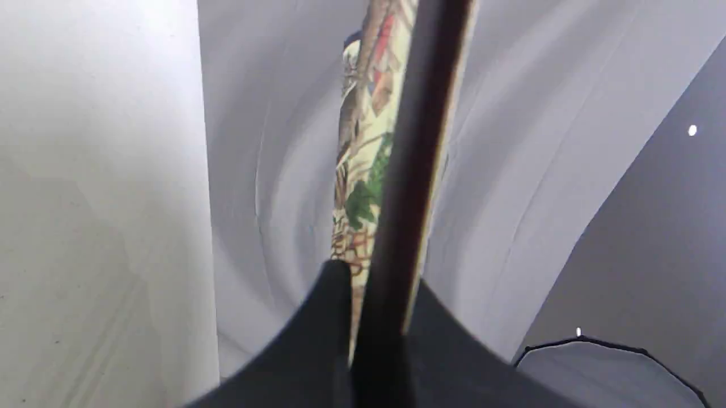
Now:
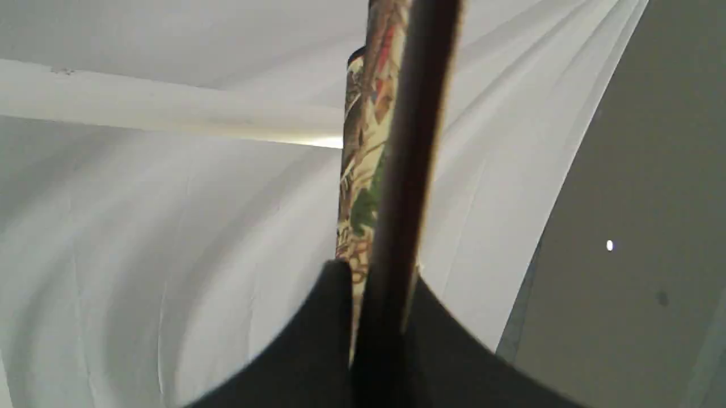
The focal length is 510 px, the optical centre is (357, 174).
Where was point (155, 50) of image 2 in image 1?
out of view
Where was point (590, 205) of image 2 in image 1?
hidden
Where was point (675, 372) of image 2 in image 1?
out of view
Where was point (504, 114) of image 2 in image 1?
out of view
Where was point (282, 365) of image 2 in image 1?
on the gripper
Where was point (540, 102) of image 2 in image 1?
out of view
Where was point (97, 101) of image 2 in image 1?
out of view
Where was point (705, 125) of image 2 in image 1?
out of view
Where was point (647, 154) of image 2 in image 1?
out of view
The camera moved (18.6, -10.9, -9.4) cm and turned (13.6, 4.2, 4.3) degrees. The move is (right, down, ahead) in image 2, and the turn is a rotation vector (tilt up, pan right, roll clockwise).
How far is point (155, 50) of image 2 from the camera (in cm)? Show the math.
Match in image 1: out of view, so can't triangulate
Depth ≈ 109.6 cm
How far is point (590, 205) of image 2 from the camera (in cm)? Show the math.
Match in image 1: hidden, so can't triangulate
Depth ≈ 305.9 cm
